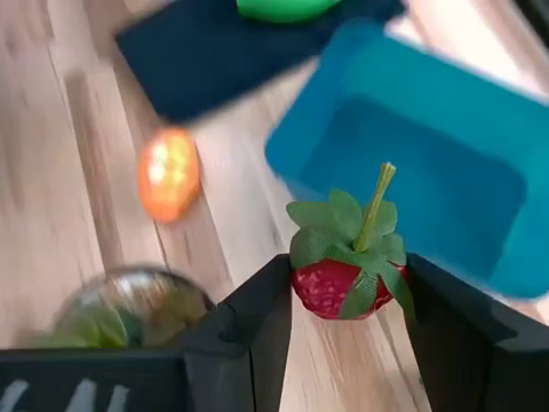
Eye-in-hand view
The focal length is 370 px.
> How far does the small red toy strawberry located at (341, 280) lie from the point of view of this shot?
89 millimetres
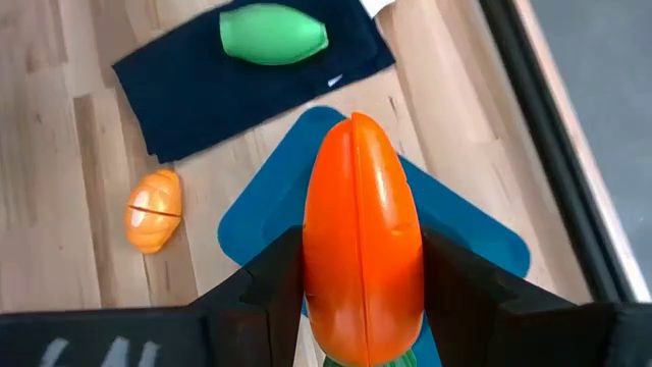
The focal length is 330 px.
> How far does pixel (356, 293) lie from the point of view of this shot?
83 millimetres
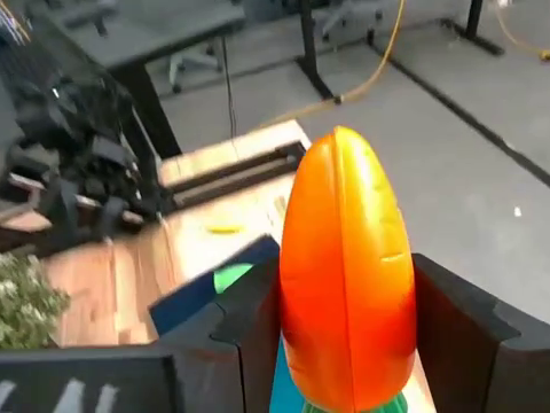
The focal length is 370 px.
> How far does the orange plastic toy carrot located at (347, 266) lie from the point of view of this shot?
80 millimetres
